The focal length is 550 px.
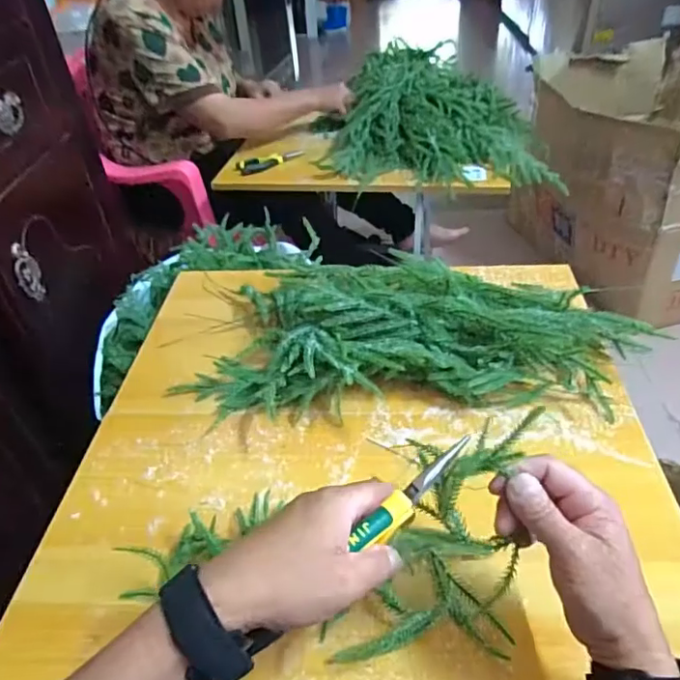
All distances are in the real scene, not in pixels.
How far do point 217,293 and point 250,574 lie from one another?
1.768 feet

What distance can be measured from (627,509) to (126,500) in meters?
0.484

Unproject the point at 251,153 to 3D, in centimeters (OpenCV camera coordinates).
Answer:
(-18.4, -38.9, 114.1)

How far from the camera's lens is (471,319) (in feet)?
2.078

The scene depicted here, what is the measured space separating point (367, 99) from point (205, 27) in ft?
1.340

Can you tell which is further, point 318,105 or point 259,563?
point 318,105

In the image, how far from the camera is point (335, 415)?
609 millimetres

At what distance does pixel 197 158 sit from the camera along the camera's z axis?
1234 millimetres

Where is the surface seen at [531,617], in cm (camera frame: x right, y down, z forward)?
(16.7, 24.1, 47.7)

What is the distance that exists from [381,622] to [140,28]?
107.7 centimetres

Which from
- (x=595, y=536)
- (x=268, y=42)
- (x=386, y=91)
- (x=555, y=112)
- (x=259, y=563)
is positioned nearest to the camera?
(x=259, y=563)

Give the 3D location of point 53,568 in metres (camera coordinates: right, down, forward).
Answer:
(-0.257, 0.205, 0.493)

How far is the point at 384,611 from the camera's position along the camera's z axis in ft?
1.478

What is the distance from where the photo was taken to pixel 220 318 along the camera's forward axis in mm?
751

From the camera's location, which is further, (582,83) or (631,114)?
(631,114)

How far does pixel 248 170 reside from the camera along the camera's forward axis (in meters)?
1.111

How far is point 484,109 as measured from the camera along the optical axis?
44.00 inches

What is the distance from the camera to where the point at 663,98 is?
1.675 m

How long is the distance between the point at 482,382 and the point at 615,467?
0.151 meters

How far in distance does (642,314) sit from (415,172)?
711 mm

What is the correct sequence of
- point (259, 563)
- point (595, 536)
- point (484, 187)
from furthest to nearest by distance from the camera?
point (484, 187)
point (595, 536)
point (259, 563)

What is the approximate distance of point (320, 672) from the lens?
423 mm

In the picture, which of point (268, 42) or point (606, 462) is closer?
point (606, 462)
